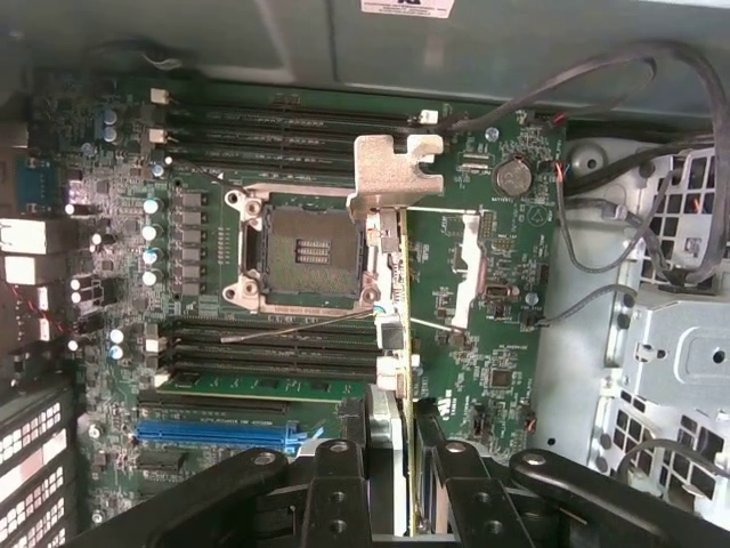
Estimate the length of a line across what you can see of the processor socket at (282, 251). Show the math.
Physical size ≈ 7.3 cm
Edge pixels: (238, 250), (365, 253)
Size in the image = √((365 − 238)² + (253 − 250)²) = 127 px
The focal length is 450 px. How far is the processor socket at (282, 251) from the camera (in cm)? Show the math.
Distance from the camera = focal length × physical size ÷ size in the image = 450 × 7.3 ÷ 127 = 25.9 cm
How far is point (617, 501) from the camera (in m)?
0.08
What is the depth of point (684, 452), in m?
0.23
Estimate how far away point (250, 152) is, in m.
0.26
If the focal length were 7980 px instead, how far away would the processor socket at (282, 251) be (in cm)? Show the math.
Distance from the camera = focal length × physical size ÷ size in the image = 7980 × 7.3 ÷ 127 = 458.7 cm
